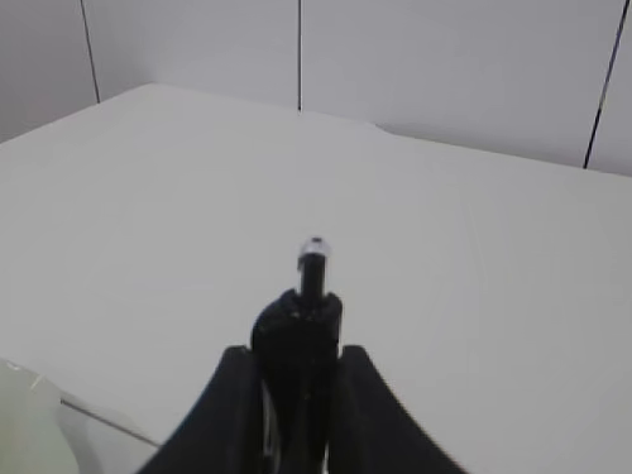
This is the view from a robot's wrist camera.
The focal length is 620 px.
**Which is farther away in this picture, the spot at (51, 403) or the spot at (86, 346)?**
The spot at (86, 346).

**What depth would a depth sensor at the camera report for the spot at (480, 46)?**
78.3 centimetres.

**From the camera, how far is the spot at (178, 38)?**
97.2 centimetres.

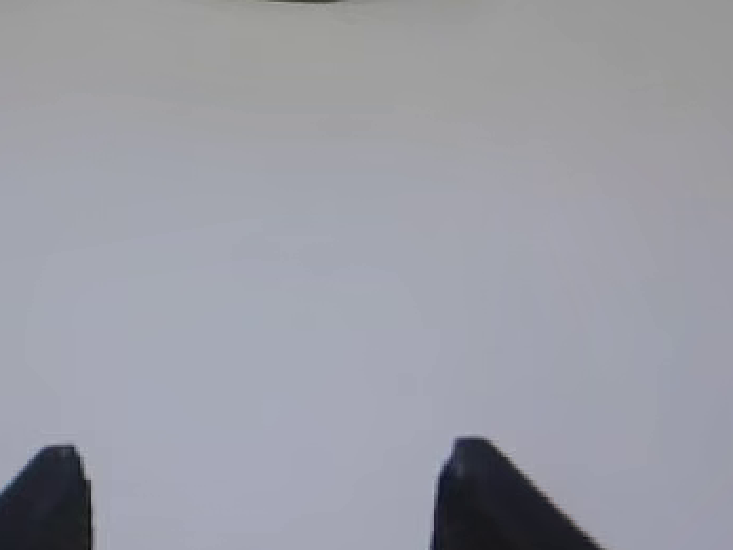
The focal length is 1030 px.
**Which is farther away in this picture, the spot at (582, 464) or the spot at (220, 76)?**
The spot at (220, 76).

**What depth would a depth sensor at the camera report for the spot at (698, 167)?**
47.8 centimetres.

**From the camera, how far is the spot at (220, 79)?**
48.8 centimetres.

